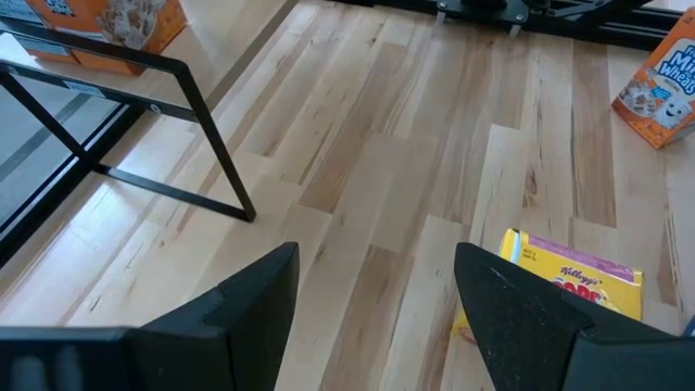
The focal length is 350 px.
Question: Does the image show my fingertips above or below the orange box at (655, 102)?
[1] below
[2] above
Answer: 1

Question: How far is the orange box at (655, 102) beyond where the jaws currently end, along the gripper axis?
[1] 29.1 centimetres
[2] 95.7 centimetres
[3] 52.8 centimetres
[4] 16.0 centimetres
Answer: 1

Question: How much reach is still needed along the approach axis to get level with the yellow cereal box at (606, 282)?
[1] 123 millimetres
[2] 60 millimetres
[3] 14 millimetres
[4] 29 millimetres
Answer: 2

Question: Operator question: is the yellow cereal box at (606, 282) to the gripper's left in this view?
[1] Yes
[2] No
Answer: 2

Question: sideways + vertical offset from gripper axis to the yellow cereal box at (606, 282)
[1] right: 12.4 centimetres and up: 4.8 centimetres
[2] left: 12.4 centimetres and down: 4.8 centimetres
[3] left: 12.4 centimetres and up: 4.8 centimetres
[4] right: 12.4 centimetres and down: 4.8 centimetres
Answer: 4

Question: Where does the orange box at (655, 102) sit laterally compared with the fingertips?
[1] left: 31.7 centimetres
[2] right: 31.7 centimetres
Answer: 2

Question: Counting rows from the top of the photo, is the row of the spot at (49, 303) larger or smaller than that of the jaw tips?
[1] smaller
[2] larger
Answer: 2

